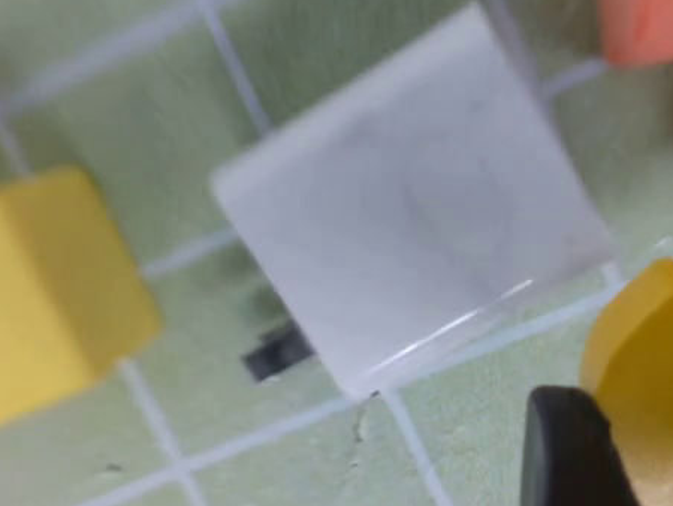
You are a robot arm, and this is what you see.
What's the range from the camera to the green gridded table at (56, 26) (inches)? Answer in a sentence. The range from the camera to the green gridded table at (56, 26) is 6.9 inches.
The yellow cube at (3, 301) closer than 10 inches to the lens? Yes
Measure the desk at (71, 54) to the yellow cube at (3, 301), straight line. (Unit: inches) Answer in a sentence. The distance of the desk at (71, 54) from the yellow cube at (3, 301) is about 2.0 inches.
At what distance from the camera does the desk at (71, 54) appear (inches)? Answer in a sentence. From the look of it, the desk at (71, 54) is 6.9 inches from the camera.
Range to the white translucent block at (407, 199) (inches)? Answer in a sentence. The scene depth at the white translucent block at (407, 199) is 5.5 inches.
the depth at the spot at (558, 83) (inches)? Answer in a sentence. The distance between the camera and the spot at (558, 83) comes out to 6.3 inches.
